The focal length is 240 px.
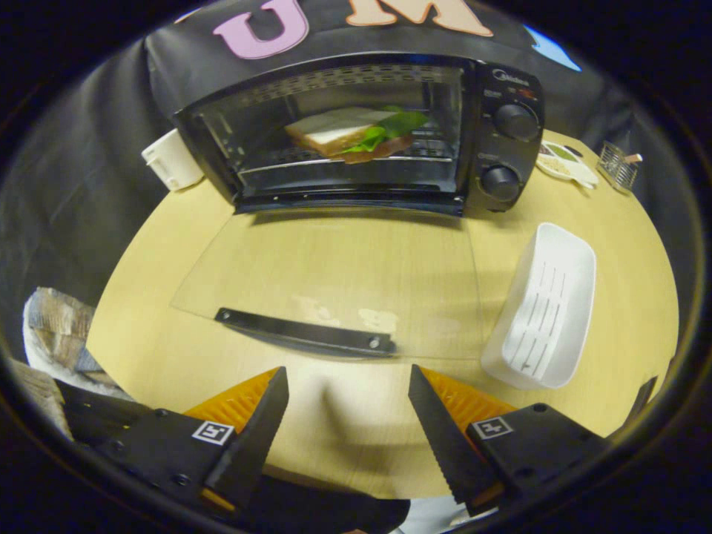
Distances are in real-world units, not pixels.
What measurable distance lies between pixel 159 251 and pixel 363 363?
380 mm

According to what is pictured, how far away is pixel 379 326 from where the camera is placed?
0.666 ft

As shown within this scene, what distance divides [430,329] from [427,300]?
3.0cm

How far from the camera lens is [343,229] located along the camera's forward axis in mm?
262

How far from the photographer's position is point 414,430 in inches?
5.99

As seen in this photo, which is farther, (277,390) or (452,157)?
(452,157)

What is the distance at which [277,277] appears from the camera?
24.2 cm

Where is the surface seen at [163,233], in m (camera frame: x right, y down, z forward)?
(-0.349, -0.076, 0.337)

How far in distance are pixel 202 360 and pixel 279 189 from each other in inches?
9.21

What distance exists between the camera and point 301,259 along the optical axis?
249 millimetres

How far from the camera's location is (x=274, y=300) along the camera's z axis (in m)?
0.229

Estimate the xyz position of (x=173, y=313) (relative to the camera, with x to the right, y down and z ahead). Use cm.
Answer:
(-23.0, 6.4, 23.8)

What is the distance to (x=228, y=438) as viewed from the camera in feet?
0.178

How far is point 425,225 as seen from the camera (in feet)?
0.820

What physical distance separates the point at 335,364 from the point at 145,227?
1.675ft

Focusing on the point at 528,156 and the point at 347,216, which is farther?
the point at 347,216

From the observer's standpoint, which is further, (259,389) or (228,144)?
(228,144)

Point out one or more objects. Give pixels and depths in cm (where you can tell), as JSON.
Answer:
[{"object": "toaster oven", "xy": [359, 134], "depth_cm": 18.2}, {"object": "glass door", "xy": [330, 275]}, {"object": "white tray", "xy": [549, 308]}, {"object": "wooden table", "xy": [167, 363], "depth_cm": 20.3}]
